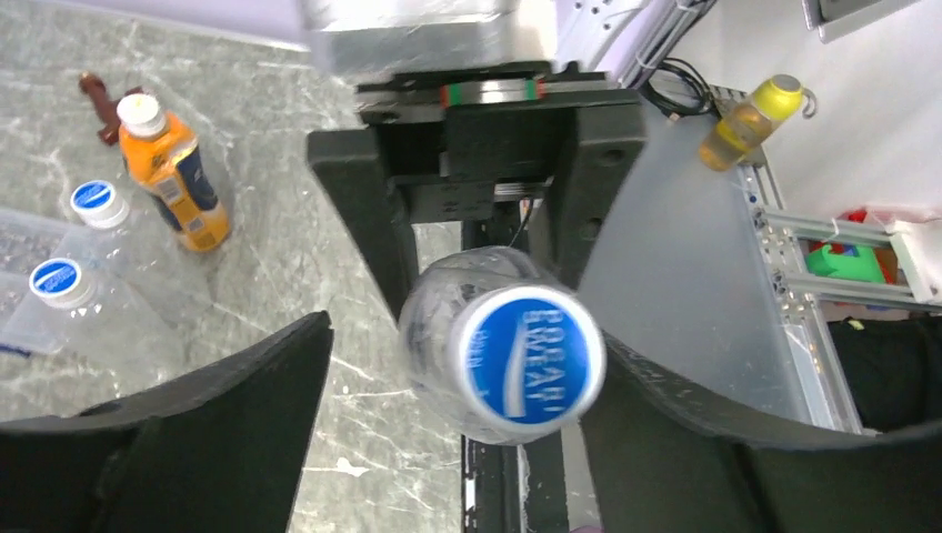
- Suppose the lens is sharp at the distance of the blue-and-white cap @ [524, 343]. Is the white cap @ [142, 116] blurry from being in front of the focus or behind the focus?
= behind the focus
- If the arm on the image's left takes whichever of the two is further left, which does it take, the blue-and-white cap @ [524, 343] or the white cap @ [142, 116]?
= the white cap
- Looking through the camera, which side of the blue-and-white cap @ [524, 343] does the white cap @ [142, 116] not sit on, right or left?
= right
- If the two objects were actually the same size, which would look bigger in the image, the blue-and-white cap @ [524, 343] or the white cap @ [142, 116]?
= the blue-and-white cap
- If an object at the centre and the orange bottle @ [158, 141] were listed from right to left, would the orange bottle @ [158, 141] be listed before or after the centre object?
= after
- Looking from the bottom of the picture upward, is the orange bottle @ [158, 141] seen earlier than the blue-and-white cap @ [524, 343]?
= no
